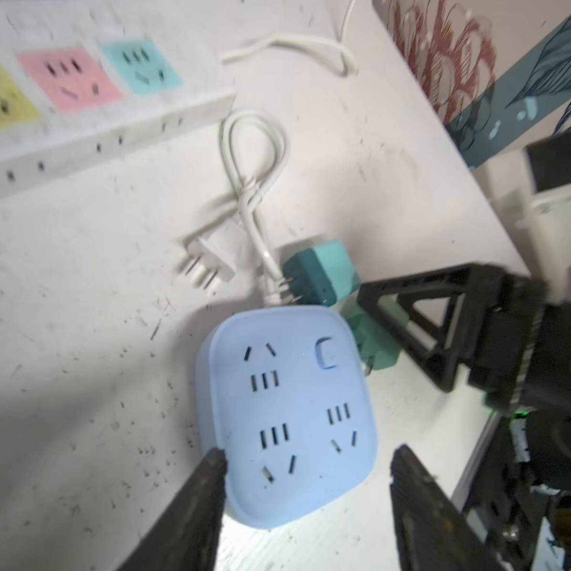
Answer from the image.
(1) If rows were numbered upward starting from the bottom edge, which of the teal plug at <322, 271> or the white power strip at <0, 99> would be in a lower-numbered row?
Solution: The teal plug.
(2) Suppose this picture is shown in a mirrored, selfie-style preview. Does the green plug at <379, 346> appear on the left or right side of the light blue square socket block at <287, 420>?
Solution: Left.
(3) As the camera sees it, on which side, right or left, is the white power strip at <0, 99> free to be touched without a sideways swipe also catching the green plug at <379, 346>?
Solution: Left.
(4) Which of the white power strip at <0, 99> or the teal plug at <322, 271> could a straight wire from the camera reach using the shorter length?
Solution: The white power strip.
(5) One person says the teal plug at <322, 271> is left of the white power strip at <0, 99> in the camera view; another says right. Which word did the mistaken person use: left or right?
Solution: Left.
